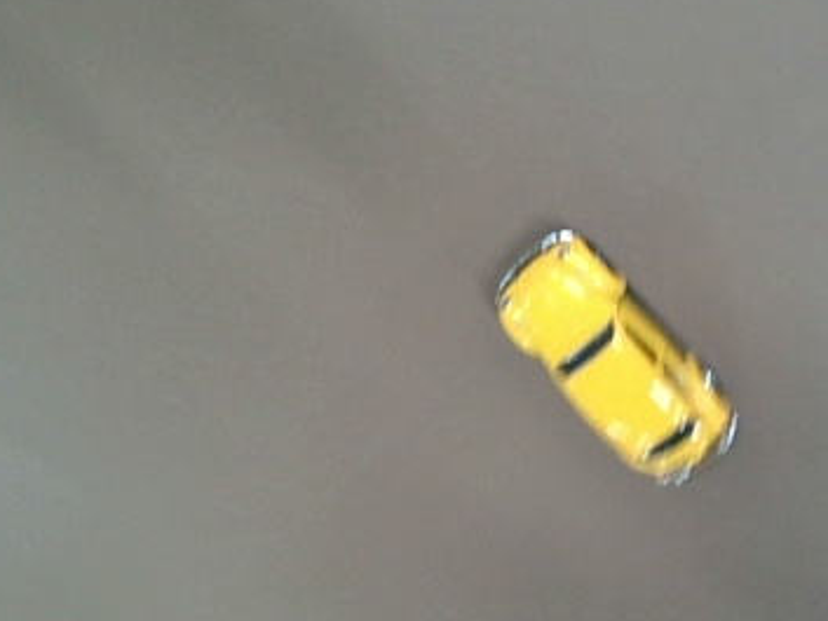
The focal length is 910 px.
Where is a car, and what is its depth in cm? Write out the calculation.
Position in the image: (643, 392)
Edge pixels: (522, 259), (706, 458)
Apparent size = sqrt((706 - 522)^2 + (458 - 259)^2) = 271 px
Actual size ≈ 10.8 cm
Depth = focal length * actual size / apparent size = 910 * 10.8 / 271 = 36.3 cm
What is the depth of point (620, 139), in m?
0.34
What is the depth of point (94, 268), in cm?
39.3
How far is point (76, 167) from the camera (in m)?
0.38
